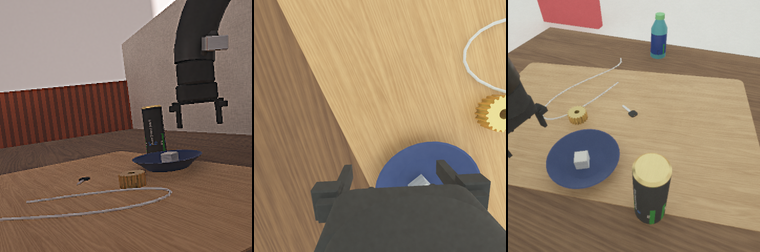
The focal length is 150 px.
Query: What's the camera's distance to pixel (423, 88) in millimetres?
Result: About 203mm
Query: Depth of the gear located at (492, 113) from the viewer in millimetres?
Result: About 190mm
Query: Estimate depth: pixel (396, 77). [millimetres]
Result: About 199mm
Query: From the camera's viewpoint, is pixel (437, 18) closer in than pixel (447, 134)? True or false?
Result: True
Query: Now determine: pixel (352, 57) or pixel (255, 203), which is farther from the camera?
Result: Pixel (255, 203)
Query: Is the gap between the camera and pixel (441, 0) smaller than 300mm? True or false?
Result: True
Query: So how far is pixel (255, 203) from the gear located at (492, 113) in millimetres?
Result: About 358mm
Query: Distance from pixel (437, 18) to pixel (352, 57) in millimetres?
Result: About 113mm
